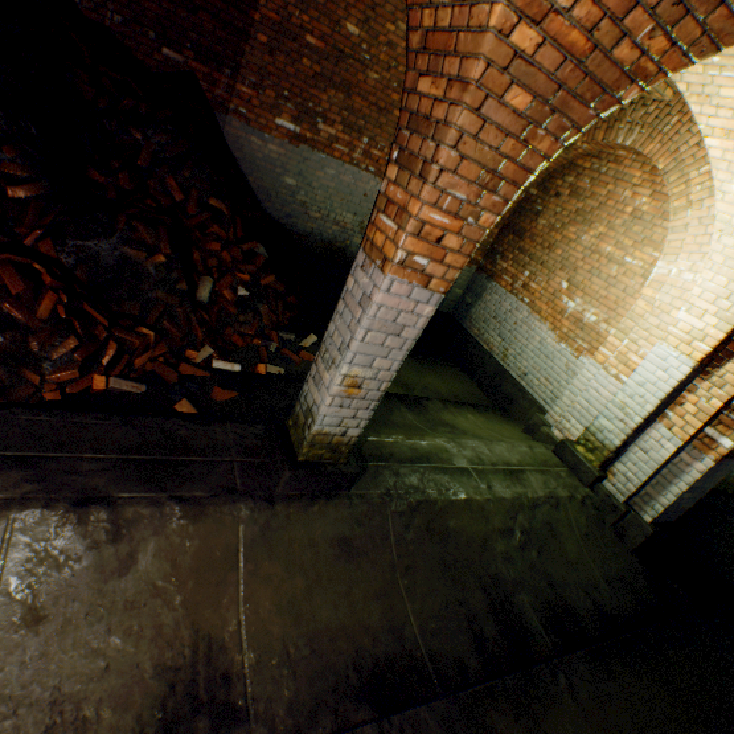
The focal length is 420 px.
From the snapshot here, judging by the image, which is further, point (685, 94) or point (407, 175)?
point (685, 94)

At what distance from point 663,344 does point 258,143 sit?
6024 millimetres

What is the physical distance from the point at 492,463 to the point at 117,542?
3.72 metres

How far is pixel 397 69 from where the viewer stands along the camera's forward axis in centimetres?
599

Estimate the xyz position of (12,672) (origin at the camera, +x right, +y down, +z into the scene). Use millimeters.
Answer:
(-1680, 1445, 2015)

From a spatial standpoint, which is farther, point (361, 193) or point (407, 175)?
point (361, 193)

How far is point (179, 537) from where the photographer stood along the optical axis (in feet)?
8.78

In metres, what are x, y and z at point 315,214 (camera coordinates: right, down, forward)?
(-0.89, -2.62, 7.21)

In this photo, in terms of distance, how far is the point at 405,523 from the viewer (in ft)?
11.9

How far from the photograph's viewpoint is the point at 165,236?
4286mm

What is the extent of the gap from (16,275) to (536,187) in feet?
24.3

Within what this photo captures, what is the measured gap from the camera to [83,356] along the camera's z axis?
3.42 meters

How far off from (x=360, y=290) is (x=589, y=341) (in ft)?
15.6

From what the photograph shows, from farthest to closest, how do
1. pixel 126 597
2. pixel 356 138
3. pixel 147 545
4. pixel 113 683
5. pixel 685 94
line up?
1. pixel 356 138
2. pixel 685 94
3. pixel 147 545
4. pixel 126 597
5. pixel 113 683

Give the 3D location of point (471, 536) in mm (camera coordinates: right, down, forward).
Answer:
(960, 1557, 3956)

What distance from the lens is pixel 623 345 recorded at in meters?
5.34

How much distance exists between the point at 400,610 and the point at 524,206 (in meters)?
6.84

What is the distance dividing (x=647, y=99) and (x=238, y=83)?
5.41 m

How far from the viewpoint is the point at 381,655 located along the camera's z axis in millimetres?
2883

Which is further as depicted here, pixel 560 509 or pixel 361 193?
pixel 361 193

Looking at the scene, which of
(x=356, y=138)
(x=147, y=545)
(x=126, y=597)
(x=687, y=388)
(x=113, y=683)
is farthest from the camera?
(x=356, y=138)

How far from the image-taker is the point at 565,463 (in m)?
5.55

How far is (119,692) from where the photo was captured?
215cm
